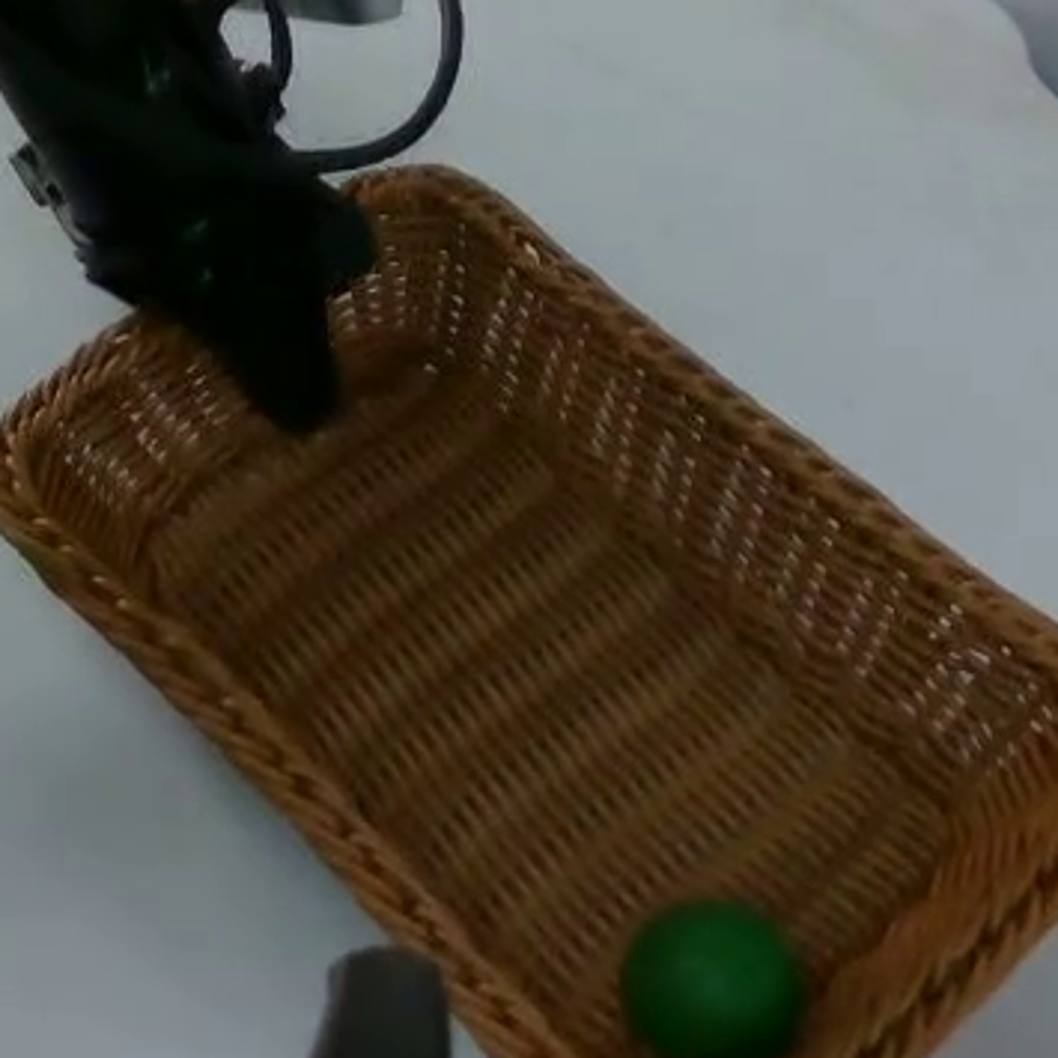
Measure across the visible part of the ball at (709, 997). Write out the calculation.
Real size: about 4.6 cm
Edges: (650, 1052), (782, 931)
Apparent size = sqrt((782 - 650)^2 + (1052 - 931)^2) = 179 px
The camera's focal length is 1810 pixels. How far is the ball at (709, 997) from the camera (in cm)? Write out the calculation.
Distance = focal length * real size / apparent size = 1810 * 4.6 / 179 = 46.5 cm
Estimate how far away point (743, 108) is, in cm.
70.2
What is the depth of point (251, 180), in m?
0.479
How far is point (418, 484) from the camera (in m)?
0.575
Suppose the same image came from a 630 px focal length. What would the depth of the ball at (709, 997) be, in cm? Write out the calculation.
Distance = focal length * real size / apparent size = 630 * 4.6 / 179 = 16.2 cm
